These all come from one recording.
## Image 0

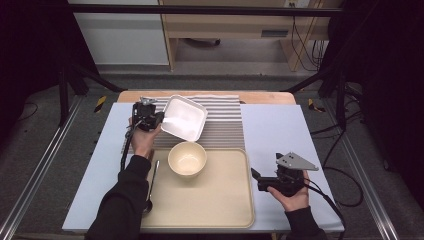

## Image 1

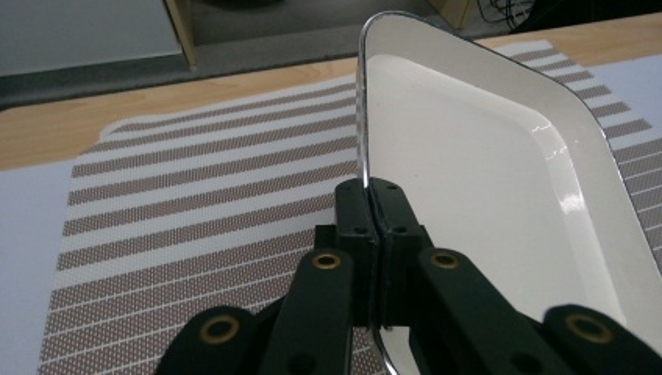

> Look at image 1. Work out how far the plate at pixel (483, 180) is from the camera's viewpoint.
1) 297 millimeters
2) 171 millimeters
2
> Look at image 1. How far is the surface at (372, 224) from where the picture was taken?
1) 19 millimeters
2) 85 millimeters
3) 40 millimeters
2
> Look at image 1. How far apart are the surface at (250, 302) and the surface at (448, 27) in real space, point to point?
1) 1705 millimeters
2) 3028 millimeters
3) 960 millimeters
1
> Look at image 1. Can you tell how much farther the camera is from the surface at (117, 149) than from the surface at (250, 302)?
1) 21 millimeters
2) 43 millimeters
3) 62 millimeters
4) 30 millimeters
3
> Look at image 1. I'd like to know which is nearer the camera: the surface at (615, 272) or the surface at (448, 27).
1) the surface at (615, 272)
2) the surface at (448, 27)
1
